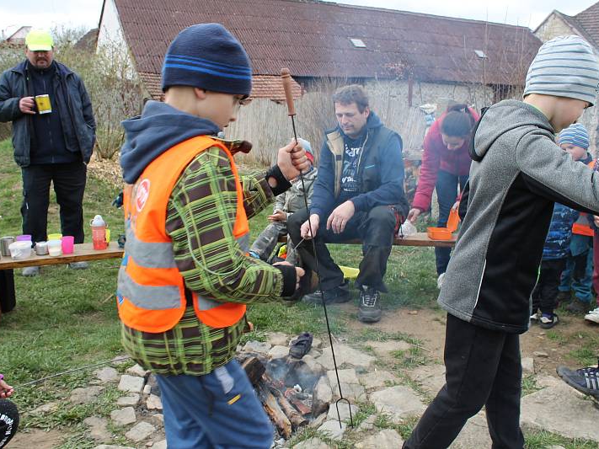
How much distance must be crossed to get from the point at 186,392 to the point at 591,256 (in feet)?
14.3

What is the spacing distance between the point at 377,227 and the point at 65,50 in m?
9.23

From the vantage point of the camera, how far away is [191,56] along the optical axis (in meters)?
1.77

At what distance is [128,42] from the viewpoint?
17.8m

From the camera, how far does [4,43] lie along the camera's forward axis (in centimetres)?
1229

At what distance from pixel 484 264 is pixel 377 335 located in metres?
2.32

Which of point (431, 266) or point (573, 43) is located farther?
point (431, 266)

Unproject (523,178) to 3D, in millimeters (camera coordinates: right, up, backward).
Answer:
(814, 168, -1994)

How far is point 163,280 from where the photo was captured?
1.73m

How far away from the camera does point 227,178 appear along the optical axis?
1.75 meters

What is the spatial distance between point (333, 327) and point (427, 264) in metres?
2.19

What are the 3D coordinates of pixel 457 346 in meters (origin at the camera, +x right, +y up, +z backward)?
(0.64, -0.49, -2.22)

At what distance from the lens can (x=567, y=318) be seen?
468 cm

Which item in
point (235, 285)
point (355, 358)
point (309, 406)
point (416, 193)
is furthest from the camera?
point (416, 193)

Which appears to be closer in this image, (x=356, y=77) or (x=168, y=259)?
(x=168, y=259)

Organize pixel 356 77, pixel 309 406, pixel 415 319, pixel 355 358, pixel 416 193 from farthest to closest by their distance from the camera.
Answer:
pixel 356 77
pixel 416 193
pixel 415 319
pixel 355 358
pixel 309 406

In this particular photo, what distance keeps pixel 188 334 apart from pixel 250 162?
11.8 metres

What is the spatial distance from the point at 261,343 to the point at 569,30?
1125 inches

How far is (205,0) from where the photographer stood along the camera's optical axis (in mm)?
20659

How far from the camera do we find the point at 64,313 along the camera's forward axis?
479 centimetres

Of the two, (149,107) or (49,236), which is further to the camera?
(49,236)

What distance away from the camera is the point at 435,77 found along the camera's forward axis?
1856 cm

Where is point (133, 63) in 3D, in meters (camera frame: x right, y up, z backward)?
(-4.30, 4.17, -14.21)
